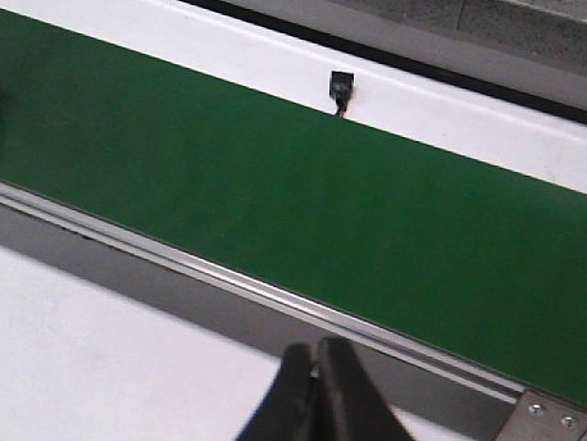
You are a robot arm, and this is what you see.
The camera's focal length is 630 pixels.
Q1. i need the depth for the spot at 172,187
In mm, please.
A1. around 380 mm

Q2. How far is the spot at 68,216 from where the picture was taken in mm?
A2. around 372 mm

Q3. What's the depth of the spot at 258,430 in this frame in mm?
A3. around 83 mm

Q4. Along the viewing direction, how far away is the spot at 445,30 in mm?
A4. around 550 mm

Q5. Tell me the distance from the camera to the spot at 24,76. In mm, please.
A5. around 450 mm

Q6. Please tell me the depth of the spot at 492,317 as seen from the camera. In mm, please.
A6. around 327 mm

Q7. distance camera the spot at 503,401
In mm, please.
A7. around 341 mm

